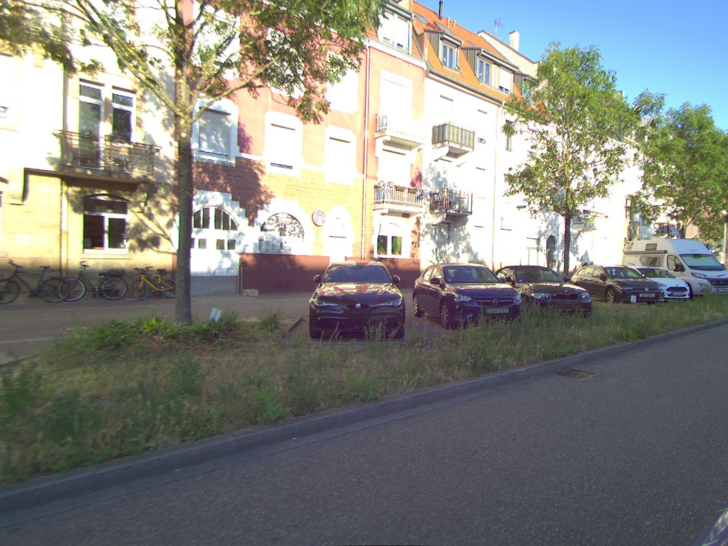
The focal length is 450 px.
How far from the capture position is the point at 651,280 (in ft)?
51.6

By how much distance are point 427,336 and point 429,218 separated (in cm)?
1630

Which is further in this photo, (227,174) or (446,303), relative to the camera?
(227,174)

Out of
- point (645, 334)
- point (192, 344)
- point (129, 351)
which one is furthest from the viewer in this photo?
point (645, 334)

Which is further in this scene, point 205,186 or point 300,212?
point 300,212

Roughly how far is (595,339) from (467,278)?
301cm

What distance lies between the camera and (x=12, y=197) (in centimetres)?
1305

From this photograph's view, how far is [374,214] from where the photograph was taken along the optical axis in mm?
21166

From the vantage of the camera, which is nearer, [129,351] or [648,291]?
[129,351]

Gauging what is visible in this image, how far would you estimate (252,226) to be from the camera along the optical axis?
17772mm

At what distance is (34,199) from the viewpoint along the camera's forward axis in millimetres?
13498

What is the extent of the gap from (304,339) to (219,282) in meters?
10.8

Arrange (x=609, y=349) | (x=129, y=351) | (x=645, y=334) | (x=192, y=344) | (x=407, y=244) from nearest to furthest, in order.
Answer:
(x=129, y=351) → (x=192, y=344) → (x=609, y=349) → (x=645, y=334) → (x=407, y=244)

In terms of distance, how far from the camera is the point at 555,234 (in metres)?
31.5

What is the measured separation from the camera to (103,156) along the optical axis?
1480cm

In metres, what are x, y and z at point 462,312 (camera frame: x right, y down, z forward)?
(1.87, 0.72, 8.43)

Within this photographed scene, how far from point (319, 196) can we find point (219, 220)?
14.5ft

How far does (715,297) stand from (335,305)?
15.7 meters

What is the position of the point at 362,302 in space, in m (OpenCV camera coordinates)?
(-0.01, 0.51, 8.09)

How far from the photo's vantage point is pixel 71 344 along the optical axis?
21.9 ft

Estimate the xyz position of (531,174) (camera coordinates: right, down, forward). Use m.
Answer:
(6.53, -3.69, 17.20)

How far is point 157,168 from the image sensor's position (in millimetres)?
15641

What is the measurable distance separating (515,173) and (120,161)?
13.5 meters
